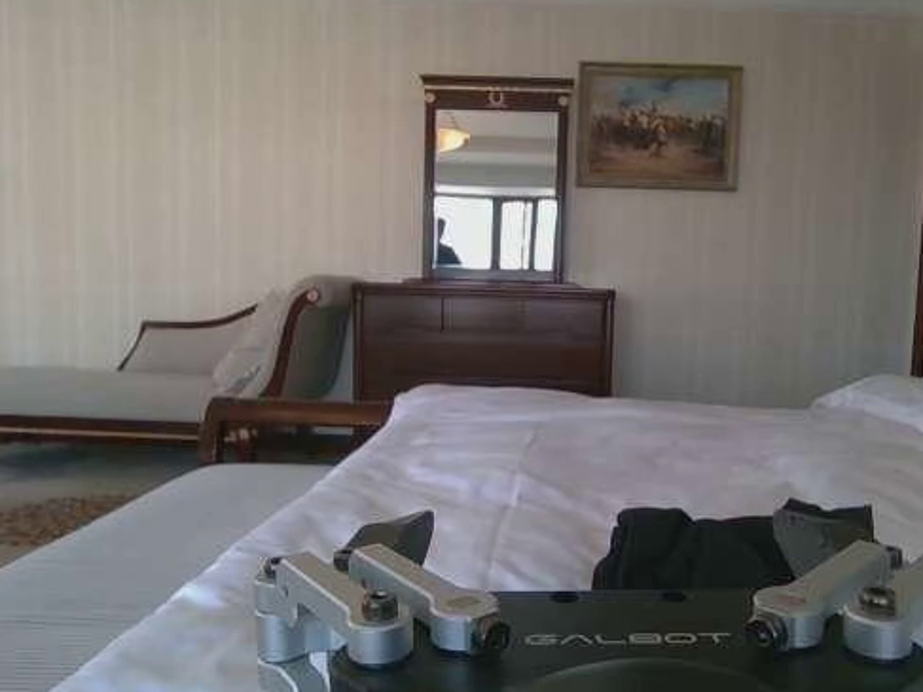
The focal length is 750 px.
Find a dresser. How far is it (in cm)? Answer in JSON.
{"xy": [474, 334], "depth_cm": 323.6}
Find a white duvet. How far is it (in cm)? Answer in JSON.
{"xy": [525, 473], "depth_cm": 101.4}
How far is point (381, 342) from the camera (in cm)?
324.1
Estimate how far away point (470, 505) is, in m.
0.889
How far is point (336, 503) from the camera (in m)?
0.898
